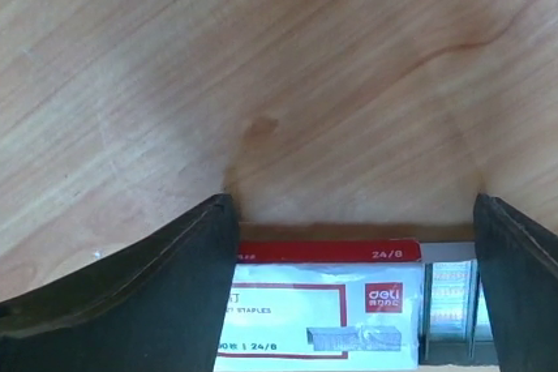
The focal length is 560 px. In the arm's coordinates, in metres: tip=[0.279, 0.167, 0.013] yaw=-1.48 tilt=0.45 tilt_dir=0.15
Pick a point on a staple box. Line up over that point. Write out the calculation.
Staple box: at (322, 306)
Going straight down, the gripper lands at: (339, 209)
Offset right in the image ≈ -0.004 m
Offset up in the image ≈ -0.024 m
Image right, in the arm's axes = (cos(yaw), sin(yaw)) = (cos(-1.48), sin(-1.48)) = (0.091, -0.996)
Image up, in the arm's axes = (-sin(yaw), cos(yaw)) = (0.996, 0.091)
Move = offset right * image right + offset up * image up = -0.004 * (0.091, -0.996) + (-0.024) * (0.996, 0.091) = (-0.024, 0.002) m
New position = tip + move = (0.279, 0.167) + (-0.024, 0.002) = (0.255, 0.169) m
Distance to move = sqrt((-0.024)^2 + 0.002^2) = 0.024 m
Lined up already (within 0.02 m)? 0.024 >= 0.02, so no
